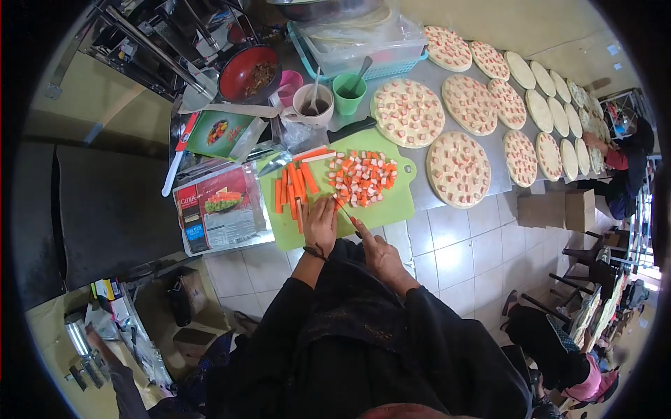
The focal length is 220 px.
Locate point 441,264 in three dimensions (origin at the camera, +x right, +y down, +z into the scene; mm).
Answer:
(675, 306, 1291)

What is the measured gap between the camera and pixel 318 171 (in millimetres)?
499

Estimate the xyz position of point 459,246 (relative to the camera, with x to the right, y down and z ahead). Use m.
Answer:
(0.806, 0.190, 1.271)

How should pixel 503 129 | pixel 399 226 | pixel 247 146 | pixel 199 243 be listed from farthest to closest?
pixel 399 226
pixel 503 129
pixel 199 243
pixel 247 146

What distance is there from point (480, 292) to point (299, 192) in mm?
1528

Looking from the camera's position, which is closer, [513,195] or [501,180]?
[501,180]

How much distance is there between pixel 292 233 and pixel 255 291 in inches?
39.41

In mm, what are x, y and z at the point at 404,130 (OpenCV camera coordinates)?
(157, -213, 473)

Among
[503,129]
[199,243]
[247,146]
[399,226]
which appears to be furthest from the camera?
[399,226]

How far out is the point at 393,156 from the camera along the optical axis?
50.2 cm

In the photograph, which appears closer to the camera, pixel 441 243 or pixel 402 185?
pixel 402 185

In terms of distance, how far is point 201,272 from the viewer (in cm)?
123.7

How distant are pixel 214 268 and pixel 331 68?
4.469 feet

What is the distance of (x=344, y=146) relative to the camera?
1.614 feet

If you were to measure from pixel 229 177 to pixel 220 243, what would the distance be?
16.4 centimetres

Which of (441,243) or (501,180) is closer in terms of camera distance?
(501,180)

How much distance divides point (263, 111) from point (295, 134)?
0.102 meters

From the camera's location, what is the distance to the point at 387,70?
45.0 centimetres

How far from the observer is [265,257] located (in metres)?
1.270

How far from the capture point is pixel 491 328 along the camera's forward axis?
1324mm

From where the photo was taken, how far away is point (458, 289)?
50.97 inches

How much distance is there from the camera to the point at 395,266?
1.400ft

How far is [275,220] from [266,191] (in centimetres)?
7.5
